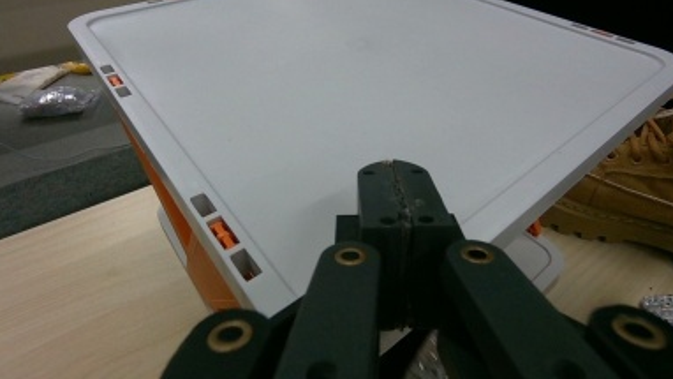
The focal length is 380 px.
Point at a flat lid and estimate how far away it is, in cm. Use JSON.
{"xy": [365, 69], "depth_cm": 18.3}
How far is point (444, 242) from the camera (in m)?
0.076
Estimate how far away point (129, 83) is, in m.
0.165
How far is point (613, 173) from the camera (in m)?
0.285
